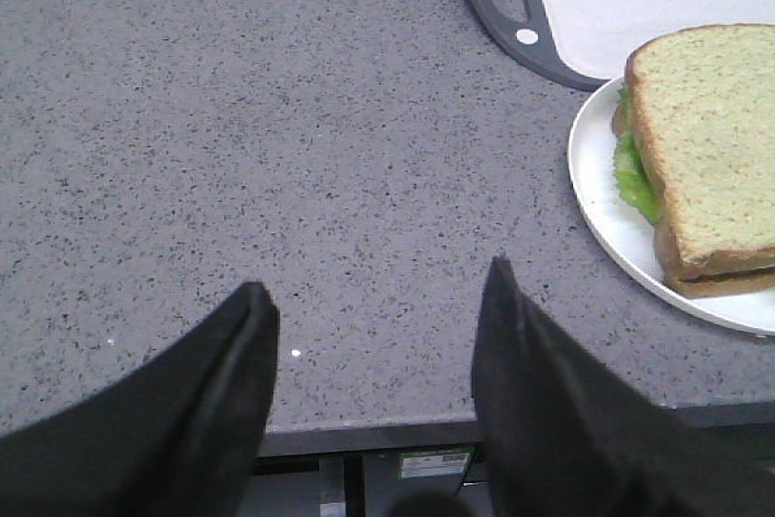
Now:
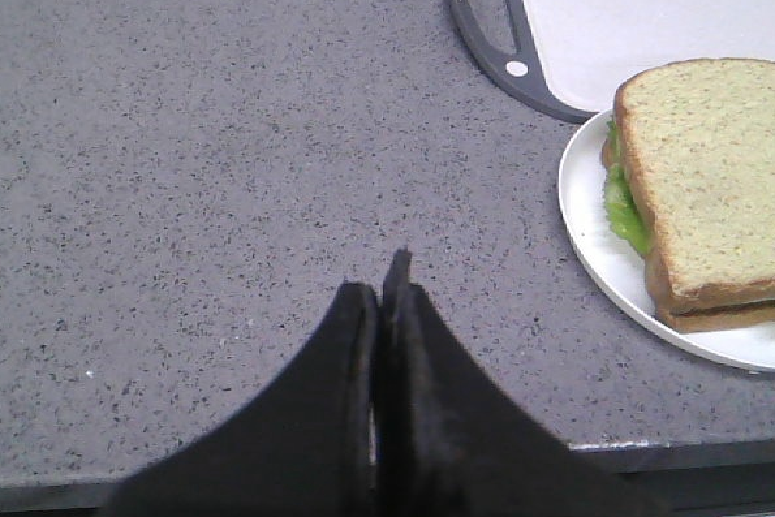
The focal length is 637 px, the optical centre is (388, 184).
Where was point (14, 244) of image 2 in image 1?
[33, 217]
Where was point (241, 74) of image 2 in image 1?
[251, 47]
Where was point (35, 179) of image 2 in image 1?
[51, 153]
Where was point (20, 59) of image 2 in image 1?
[31, 34]
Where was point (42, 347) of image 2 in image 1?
[64, 316]
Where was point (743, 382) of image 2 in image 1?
[750, 345]
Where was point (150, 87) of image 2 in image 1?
[160, 61]
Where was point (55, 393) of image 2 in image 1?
[78, 360]
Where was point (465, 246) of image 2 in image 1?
[475, 215]
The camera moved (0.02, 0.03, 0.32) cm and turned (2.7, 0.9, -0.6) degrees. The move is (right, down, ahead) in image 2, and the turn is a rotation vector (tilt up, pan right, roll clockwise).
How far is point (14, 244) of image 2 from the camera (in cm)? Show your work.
In image 1: (33, 217)
Lens distortion: small
Corrected for the turn = (33, 217) rotated by (-2.7, -0.9, 0.6) degrees = (18, 244)
Shift in x = 18 - 14 = 4 px, too small to triangulate
Estimated depth ≈ 34.6 cm
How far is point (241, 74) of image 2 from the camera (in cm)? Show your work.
In image 1: (251, 47)
Lens distortion: small
Corrected for the turn = (251, 47) rotated by (-2.7, -0.9, 0.6) degrees = (243, 76)
Shift in x = 243 - 241 = 2 px, too small to triangulate
Estimated depth ≈ 44.1 cm
